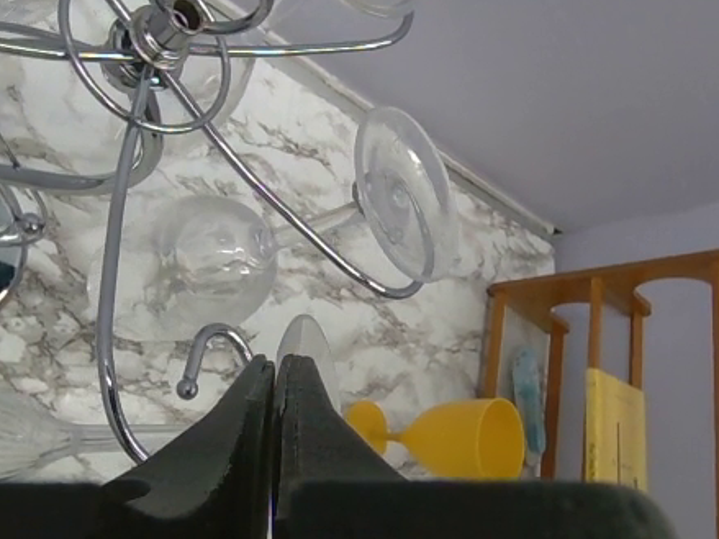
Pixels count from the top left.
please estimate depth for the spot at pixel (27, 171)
11.3 in
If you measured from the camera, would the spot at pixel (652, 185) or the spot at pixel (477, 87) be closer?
The spot at pixel (477, 87)
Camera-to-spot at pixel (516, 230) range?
39.6 in
